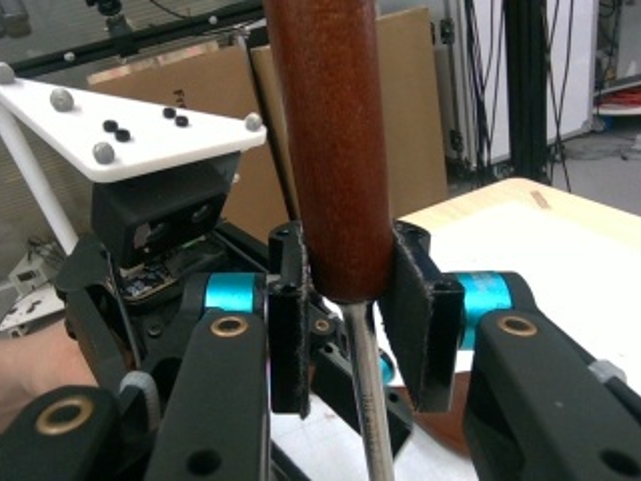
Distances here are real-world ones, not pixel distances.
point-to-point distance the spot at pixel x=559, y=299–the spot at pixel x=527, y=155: 113 centimetres.
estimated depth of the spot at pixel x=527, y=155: 141 centimetres.
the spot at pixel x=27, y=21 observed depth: 157 centimetres.
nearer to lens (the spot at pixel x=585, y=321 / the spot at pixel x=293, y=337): The spot at pixel x=293, y=337.
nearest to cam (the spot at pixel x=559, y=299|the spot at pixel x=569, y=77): The spot at pixel x=559, y=299.
